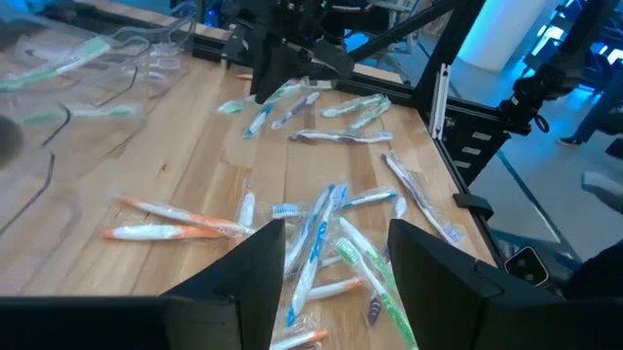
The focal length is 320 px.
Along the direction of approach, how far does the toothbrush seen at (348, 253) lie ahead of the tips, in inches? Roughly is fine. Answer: 7 inches.
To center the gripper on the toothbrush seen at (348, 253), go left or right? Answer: Right.
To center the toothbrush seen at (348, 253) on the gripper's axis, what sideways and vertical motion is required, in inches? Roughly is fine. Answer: Right by 1 inch / down by 5 inches.
